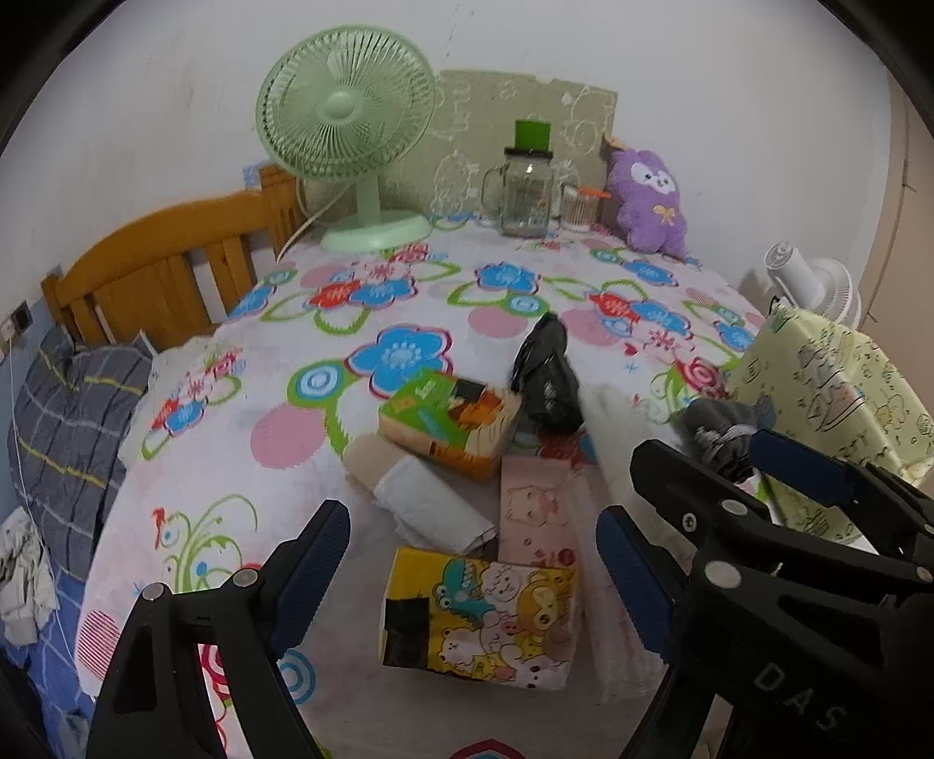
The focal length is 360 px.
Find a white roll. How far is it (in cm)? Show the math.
Pixel: (432, 508)
Edge pixels: (394, 520), (435, 475)
Size in the image = √((435 − 394)² + (520 − 475)²) = 61 px
Actual size ≈ 3.1 cm
Depth = focal length × actual size ÷ size in the image = 360 × 3.1 ÷ 61 = 18.3 cm
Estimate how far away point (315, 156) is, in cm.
31.8
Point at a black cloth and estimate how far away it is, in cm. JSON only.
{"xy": [546, 374], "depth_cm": 19.7}
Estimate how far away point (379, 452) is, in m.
0.191
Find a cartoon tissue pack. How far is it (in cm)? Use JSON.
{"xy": [482, 622], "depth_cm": 11.7}
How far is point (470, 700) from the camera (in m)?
0.115
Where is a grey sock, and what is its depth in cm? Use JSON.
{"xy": [715, 430], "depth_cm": 18.6}
